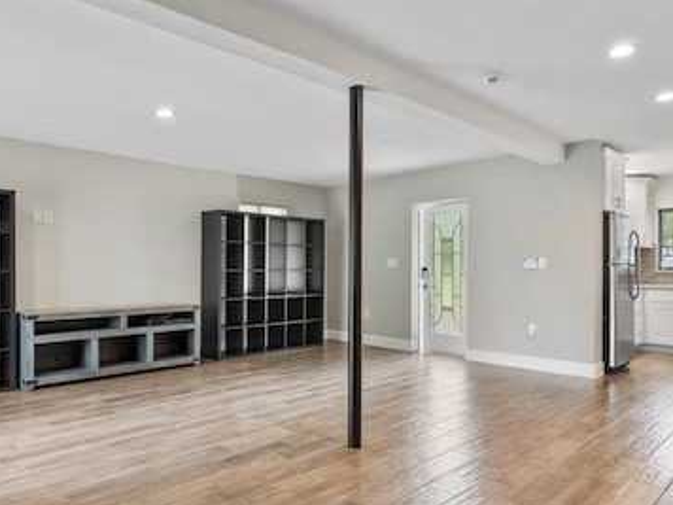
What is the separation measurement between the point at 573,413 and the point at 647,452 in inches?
34.3

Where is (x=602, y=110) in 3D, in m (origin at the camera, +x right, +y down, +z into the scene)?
(2.19, -1.17, 4.62)

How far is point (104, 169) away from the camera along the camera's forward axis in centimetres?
583

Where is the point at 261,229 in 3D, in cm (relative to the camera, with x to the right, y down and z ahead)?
(-107, -30, 722)

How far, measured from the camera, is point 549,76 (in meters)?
3.81

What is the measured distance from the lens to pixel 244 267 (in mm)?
6839

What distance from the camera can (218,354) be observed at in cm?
642

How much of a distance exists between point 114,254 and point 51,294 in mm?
837

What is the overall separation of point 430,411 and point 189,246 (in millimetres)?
3893

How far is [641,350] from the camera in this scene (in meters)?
7.44

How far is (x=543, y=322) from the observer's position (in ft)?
19.6

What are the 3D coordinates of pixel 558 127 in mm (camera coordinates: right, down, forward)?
(2064, -1159, 5175)

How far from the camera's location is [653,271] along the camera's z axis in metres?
7.82

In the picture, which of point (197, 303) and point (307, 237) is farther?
point (307, 237)

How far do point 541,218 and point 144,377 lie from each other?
4671mm

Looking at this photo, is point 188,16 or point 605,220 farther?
point 605,220

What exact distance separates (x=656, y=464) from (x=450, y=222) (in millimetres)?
4450

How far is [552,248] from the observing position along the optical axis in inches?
234

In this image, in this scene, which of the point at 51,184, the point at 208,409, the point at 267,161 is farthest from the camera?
the point at 267,161

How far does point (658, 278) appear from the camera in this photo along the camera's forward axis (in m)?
7.74

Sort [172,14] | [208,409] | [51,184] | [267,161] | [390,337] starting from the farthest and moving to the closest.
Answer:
[390,337], [267,161], [51,184], [208,409], [172,14]

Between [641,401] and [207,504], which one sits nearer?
[207,504]

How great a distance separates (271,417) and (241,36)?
2.66m
